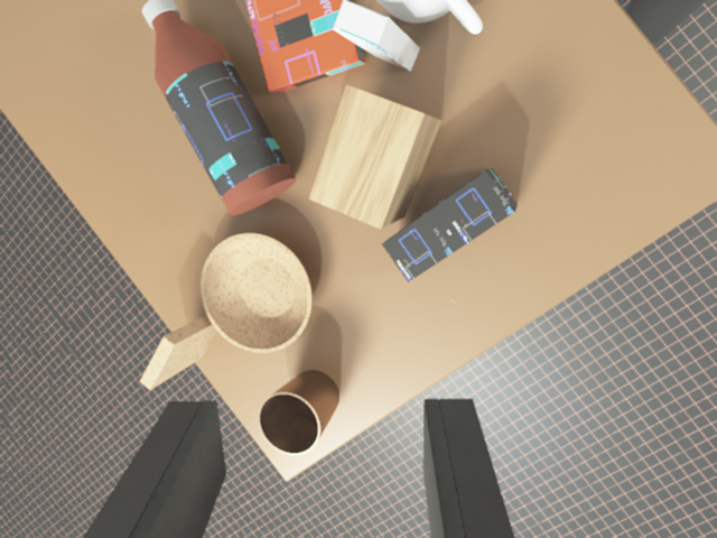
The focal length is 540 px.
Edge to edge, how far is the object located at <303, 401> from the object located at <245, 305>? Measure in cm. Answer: 3.3
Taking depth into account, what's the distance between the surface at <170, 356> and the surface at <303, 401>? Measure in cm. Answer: 14.0
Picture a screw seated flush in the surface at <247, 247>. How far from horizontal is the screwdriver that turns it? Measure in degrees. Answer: 47
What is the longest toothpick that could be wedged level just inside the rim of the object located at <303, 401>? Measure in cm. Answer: 6.0
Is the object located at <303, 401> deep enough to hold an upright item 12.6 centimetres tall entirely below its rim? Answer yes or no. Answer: no
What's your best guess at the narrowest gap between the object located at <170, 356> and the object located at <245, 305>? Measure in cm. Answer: 0.7
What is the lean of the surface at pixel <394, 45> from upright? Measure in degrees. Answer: 0
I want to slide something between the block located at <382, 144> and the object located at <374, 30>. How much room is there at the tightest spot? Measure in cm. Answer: 2.9
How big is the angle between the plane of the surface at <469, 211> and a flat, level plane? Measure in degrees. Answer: 0
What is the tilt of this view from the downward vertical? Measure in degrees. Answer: 21
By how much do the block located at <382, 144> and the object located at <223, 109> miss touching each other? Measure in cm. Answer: 3.8
